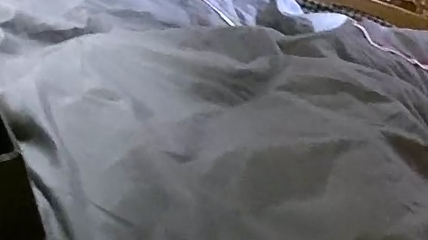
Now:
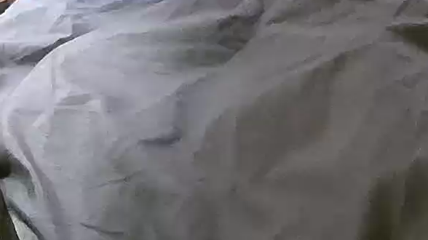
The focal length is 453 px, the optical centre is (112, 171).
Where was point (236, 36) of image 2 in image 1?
[245, 87]
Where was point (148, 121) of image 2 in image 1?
[166, 134]
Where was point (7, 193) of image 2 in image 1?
[26, 157]
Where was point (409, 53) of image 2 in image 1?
[392, 156]
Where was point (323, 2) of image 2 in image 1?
[328, 88]
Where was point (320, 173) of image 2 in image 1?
[313, 222]
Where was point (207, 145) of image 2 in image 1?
[218, 172]
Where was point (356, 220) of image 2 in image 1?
out of view
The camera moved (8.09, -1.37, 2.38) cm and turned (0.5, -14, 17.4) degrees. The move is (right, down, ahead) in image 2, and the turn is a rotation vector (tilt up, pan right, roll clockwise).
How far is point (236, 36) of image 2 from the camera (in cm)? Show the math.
Same point in image 1: (245, 87)
Lens distortion: too large to triangulate
Depth ≈ 30.2 cm
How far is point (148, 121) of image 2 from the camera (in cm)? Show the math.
Same point in image 1: (166, 134)
Lens distortion: small
Without the rotation = (166, 134) rotated by (-0.5, 14, -17.4) degrees = (268, 103)
Disparity in x = 268 - 148 = 120 px
Pixels from centre = 268 - 112 = 156 px
Depth = (focal length * move right - pixels from centre * move ahead) / disparity = (453 * 8.09 - 156 * 2.38) / 120 = (3664.77 - 371.28) / 120 = 3293.49 / 120 = 27.4 cm
